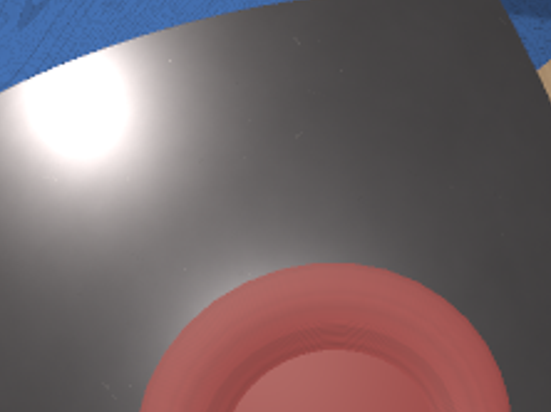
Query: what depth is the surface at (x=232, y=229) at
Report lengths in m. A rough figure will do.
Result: roughly 0.27 m
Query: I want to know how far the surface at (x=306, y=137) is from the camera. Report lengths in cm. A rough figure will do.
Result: roughly 29 cm
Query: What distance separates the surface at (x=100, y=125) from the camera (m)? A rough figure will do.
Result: roughly 0.28 m
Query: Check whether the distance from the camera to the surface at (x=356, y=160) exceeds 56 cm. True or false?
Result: false
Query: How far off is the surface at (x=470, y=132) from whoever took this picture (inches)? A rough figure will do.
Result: roughly 12 in
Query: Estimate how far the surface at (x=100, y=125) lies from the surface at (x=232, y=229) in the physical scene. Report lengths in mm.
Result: roughly 117 mm
